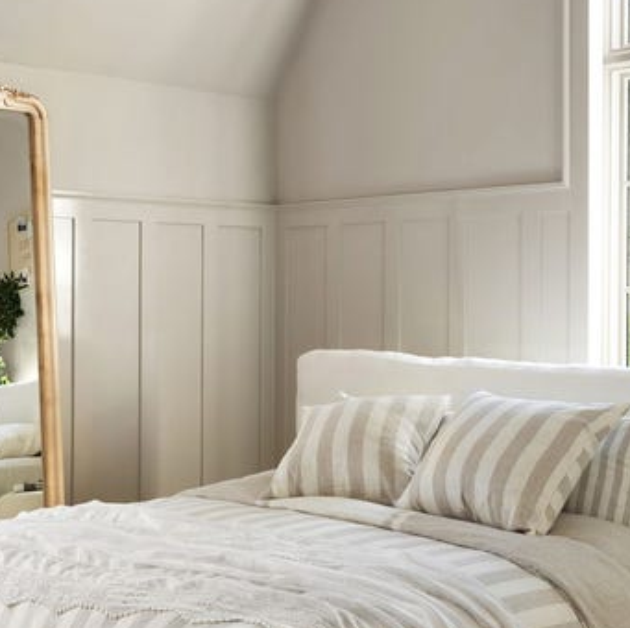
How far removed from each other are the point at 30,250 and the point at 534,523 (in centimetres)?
250

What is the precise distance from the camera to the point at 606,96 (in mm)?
4393

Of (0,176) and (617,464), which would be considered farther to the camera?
(0,176)

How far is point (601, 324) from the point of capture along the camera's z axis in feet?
14.4

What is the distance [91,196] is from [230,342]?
3.14 ft

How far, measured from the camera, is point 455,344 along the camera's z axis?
15.9 ft

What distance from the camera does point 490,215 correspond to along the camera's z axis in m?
4.70

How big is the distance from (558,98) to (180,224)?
5.92 ft

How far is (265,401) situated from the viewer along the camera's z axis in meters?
5.71

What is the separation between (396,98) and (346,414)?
1.85 metres

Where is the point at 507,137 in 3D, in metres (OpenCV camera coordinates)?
(0.73, -0.67, 4.66)

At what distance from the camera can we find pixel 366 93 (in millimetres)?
5250

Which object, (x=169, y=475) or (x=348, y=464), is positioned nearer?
(x=348, y=464)

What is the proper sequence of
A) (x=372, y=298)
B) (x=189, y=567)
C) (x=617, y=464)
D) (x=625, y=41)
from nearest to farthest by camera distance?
(x=189, y=567)
(x=617, y=464)
(x=625, y=41)
(x=372, y=298)

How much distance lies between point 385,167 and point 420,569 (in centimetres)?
277

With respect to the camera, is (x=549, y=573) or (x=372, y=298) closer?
(x=549, y=573)

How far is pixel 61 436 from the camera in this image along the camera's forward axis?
16.2ft

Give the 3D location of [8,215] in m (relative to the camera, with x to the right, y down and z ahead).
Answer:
(-1.18, -0.38, 4.73)

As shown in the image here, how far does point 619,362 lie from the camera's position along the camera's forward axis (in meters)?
4.40

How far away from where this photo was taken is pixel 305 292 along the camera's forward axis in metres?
5.58

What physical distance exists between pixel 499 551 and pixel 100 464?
8.79 ft

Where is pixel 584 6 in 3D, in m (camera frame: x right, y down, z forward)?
(0.96, -1.09, 4.35)

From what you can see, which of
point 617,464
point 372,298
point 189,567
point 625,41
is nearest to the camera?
point 189,567
